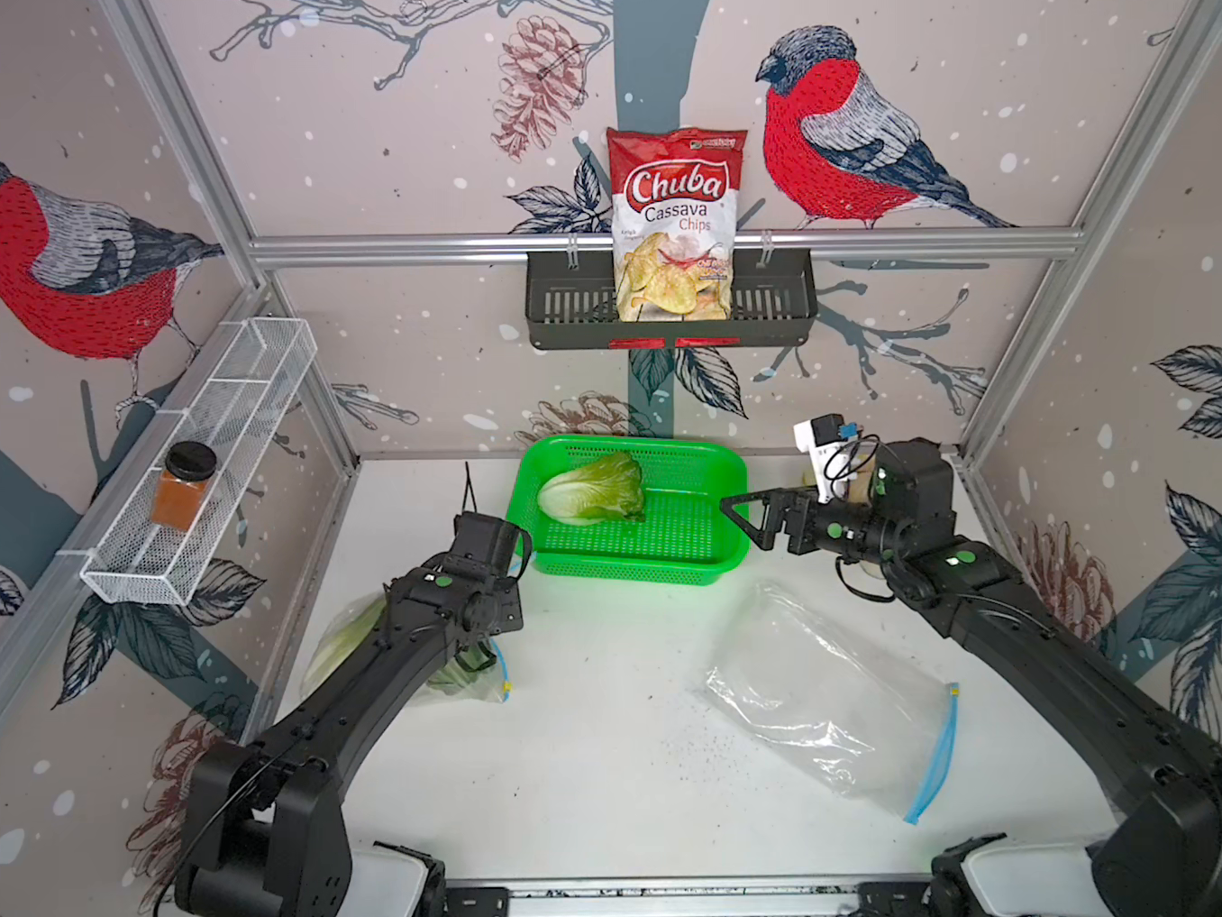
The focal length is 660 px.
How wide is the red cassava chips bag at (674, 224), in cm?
16.8
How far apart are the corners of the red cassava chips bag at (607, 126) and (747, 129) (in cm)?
18.4
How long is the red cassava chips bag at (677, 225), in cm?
24.8
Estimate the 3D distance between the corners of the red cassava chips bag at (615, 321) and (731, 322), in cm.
16.0
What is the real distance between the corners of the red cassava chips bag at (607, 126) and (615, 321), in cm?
24.6
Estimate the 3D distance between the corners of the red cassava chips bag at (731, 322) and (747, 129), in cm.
24.6
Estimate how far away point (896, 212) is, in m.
0.956
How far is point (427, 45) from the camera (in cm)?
78.7
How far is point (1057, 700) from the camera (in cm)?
48.7
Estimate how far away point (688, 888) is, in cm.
78.1
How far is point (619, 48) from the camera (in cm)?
80.1
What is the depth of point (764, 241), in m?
0.926
